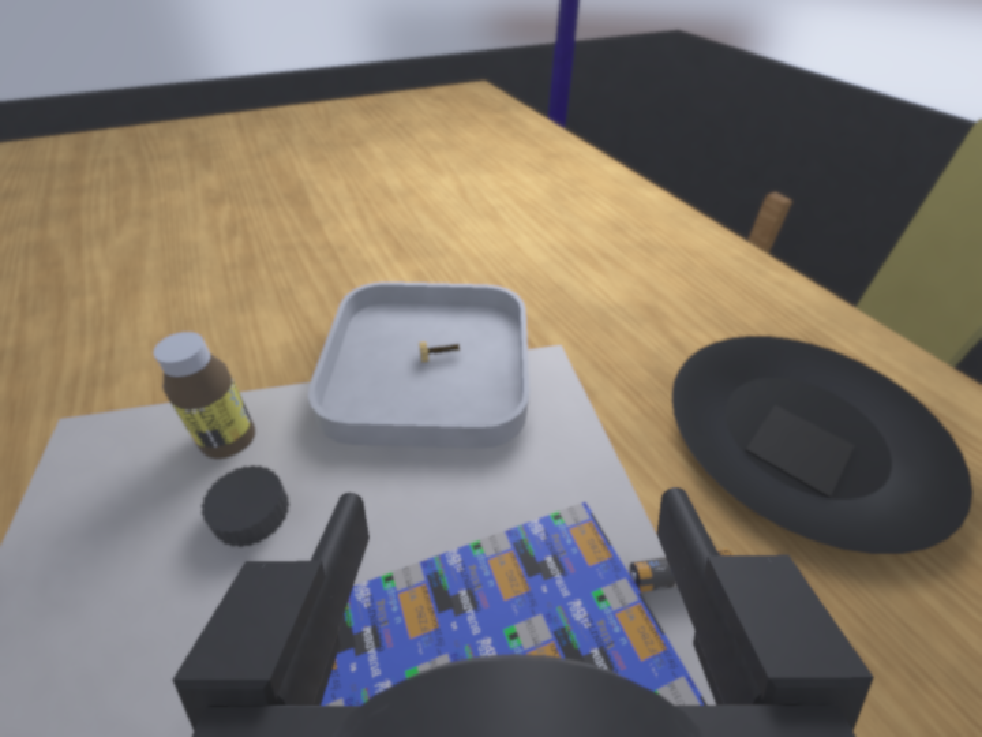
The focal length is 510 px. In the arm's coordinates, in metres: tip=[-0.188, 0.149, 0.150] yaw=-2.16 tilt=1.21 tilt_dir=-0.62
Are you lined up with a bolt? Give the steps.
Bolt: at (435, 350)
Spot straight below the gripper: (494, 692)
Offset right in the picture ≈ -0.053 m
Offset up in the picture ≈ 0.268 m
Picture right, in the arm's axes = (cos(yaw), sin(yaw)) = (cos(-2.16), sin(-2.16)) = (-0.556, -0.831)
Picture up, in the arm's axes = (-sin(yaw), cos(yaw)) = (0.831, -0.556)
Move = offset right × picture right + offset up × picture up = -0.053 × (-0.556, -0.831) + 0.268 × (0.831, -0.556) = (0.252, -0.105) m
New position = tip + move = (-0.188, 0.149) + (0.252, -0.105) = (0.064, 0.044) m
Distance to move = √(0.252² + (-0.105)²) = 0.273 m
Lined up (within 0.02 m)? 0.273 ≥ 0.02, so no
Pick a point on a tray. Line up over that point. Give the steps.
Tray: at (434, 389)
Spot straight below the gripper: (494, 692)
Offset right in the picture ≈ -0.051 m
Offset up in the picture ≈ 0.231 m
Picture right, in the arm's axes = (cos(yaw), sin(yaw)) = (cos(-2.16), sin(-2.16)) = (-0.556, -0.831)
Picture up, in the arm's axes = (-sin(yaw), cos(yaw)) = (0.831, -0.556)
Move = offset right × picture right + offset up × picture up = -0.051 × (-0.556, -0.831) + 0.231 × (0.831, -0.556) = (0.220, -0.086) m
New position = tip + move = (-0.188, 0.149) + (0.220, -0.086) = (0.032, 0.063) m
Distance to move = √(0.220² + (-0.086)²) = 0.236 m
Lined up already (within 0.02 m)? 0.236 ≥ 0.02, so no
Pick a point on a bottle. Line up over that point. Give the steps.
Bottle: at (205, 396)
Spot straight below the gripper: (494, 692)
Offset right in the picture ≈ -0.198 m
Offset up in the picture ≈ 0.161 m
Picture right, in the arm's axes = (cos(yaw), sin(yaw)) = (cos(-2.16), sin(-2.16)) = (-0.556, -0.831)
Picture up, in the arm's axes = (-sin(yaw), cos(yaw)) = (0.831, -0.556)
Move = offset right × picture right + offset up × picture up = -0.198 × (-0.556, -0.831) + 0.161 × (0.831, -0.556) = (0.244, 0.075) m
New position = tip + move = (-0.188, 0.149) + (0.244, 0.075) = (0.056, 0.224) m
Distance to move = √(0.244² + 0.075²) = 0.255 m
Lined up already (within 0.02 m)? 0.255 ≥ 0.02, so no
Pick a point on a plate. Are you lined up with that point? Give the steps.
Plate: at (846, 399)
Spot straight below the gripper: (494, 692)
Offset right in the picture ≈ 0.308 m
Offset up in the picture ≈ 0.226 m
Picture right, in the arm's axes = (cos(yaw), sin(yaw)) = (cos(-2.16), sin(-2.16)) = (-0.556, -0.831)
Picture up, in the arm's axes = (-sin(yaw), cos(yaw)) = (0.831, -0.556)
Move = offset right × picture right + offset up × picture up = 0.308 × (-0.556, -0.831) + 0.226 × (0.831, -0.556) = (0.017, -0.382) m
New position = tip + move = (-0.188, 0.149) + (0.017, -0.382) = (-0.171, -0.233) m
Distance to move = √(0.017² + (-0.382)²) = 0.382 m
Lined up (within 0.02 m)? 0.382 ≥ 0.02, so no
